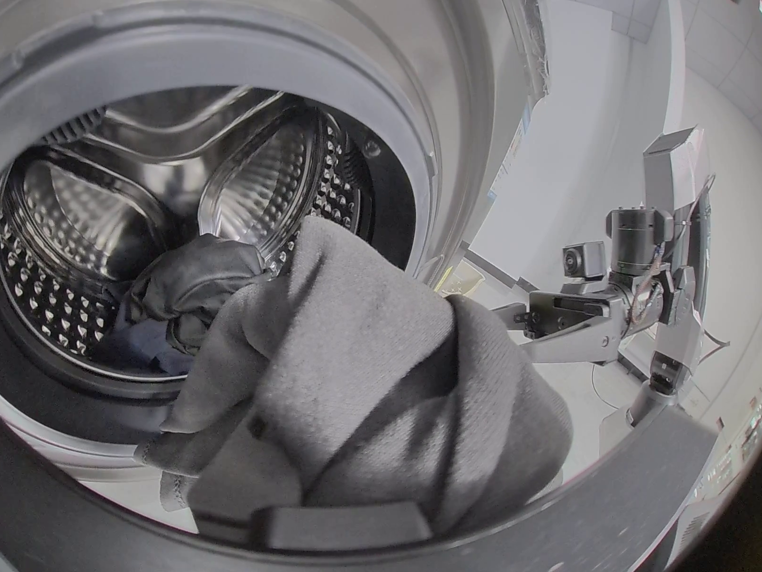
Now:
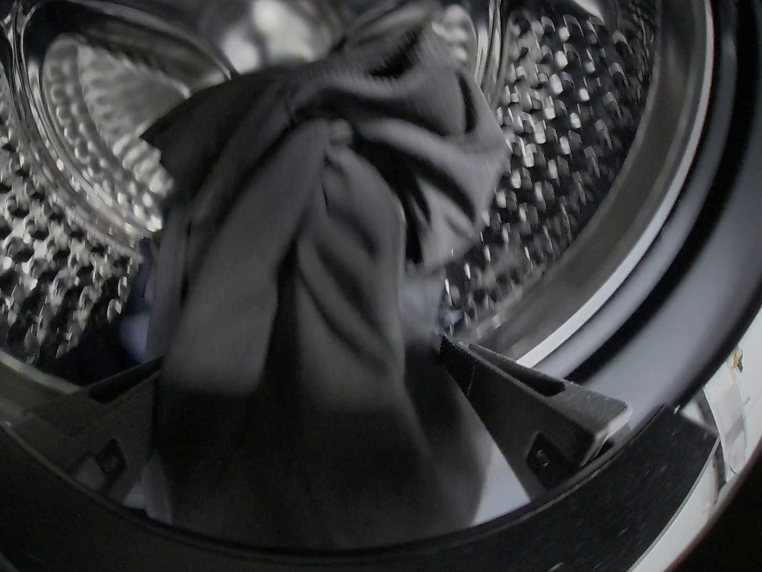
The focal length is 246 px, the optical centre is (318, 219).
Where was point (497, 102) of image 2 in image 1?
[317, 178]
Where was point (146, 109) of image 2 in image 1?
[101, 211]
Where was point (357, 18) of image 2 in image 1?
[218, 159]
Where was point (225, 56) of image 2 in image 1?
[148, 185]
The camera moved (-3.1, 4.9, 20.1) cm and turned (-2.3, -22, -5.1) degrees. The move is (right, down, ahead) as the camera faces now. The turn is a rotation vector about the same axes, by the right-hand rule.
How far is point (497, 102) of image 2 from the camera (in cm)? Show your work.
Same point in image 1: (317, 178)
Lens distortion: too large to triangulate
Depth ≈ 23.7 cm
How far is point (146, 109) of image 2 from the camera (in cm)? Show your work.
Same point in image 1: (101, 211)
Lens distortion: too large to triangulate
Depth ≈ 17.6 cm
